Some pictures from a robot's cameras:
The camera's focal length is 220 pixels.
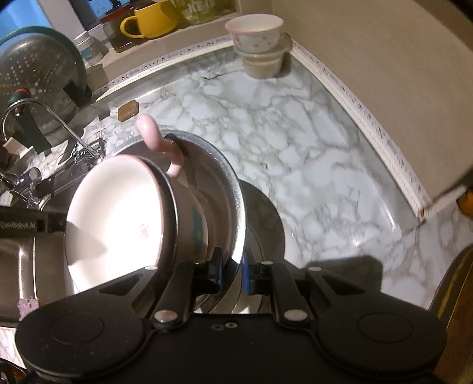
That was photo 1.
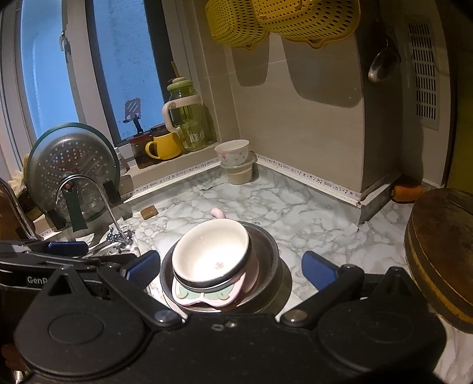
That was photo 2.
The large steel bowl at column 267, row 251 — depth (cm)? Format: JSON {"result_cm": 32.6}
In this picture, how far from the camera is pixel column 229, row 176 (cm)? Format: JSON {"result_cm": 72.5}
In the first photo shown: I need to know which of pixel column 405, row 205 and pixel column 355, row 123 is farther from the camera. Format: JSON {"result": "pixel column 355, row 123"}
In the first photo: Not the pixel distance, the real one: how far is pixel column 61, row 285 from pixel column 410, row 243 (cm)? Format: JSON {"result_cm": 76.2}
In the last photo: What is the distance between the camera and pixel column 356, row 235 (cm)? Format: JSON {"result_cm": 41.4}
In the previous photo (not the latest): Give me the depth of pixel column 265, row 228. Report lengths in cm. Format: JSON {"result_cm": 28.9}
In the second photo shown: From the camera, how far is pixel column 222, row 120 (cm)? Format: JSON {"result_cm": 72.4}
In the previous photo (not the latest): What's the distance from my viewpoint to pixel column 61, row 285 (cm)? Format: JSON {"result_cm": 42.6}
